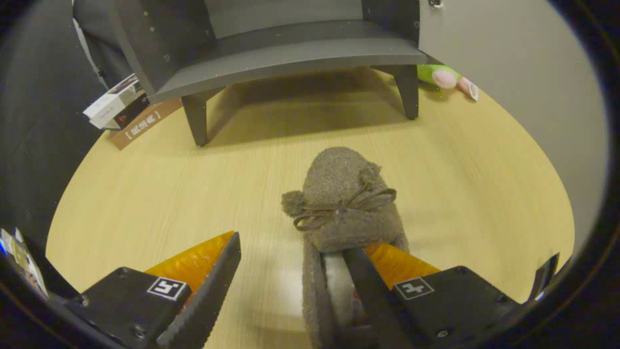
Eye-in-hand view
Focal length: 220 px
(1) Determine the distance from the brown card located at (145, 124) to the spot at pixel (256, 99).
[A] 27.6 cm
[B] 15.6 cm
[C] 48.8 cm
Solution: A
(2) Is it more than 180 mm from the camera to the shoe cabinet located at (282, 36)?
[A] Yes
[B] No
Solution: A
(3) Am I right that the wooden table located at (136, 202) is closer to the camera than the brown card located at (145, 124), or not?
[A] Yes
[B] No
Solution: A
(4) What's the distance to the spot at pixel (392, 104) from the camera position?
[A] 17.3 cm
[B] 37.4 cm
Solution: B
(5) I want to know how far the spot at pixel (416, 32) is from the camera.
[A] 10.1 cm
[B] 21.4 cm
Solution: B
